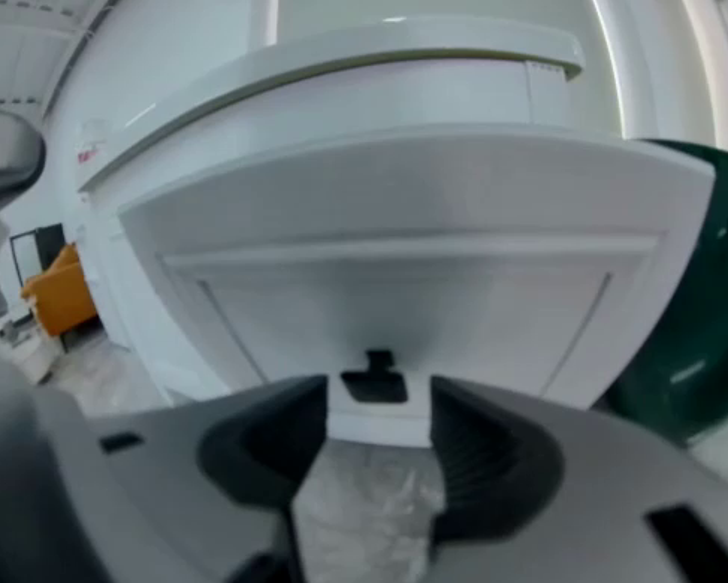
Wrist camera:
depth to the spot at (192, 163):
10.0 in
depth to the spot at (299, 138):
8.6 in
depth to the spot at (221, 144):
9.3 in
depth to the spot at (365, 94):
7.3 in
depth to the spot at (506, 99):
6.2 in
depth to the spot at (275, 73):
6.9 in
